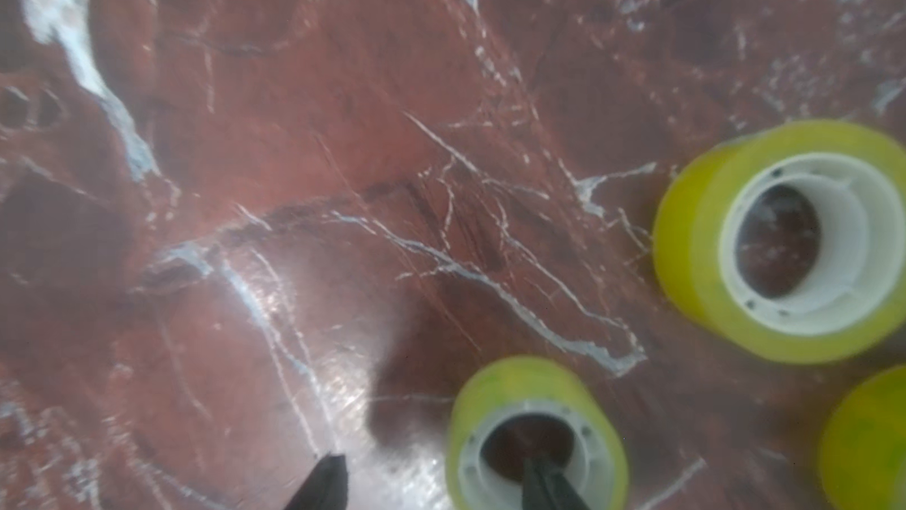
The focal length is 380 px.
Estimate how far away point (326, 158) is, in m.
0.108
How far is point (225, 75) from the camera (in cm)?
10.8
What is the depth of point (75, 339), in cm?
12.2
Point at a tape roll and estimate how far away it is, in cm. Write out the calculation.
Location: (866, 185)
Edges: (764, 133), (834, 359)
Size in pixels = sqrt((834 - 764)^2 + (359 - 133)^2) = 237 px
True size ≈ 4.8 cm
Depth = focal length * true size / size in pixels = 380 * 4.8 / 237 = 7.7 cm
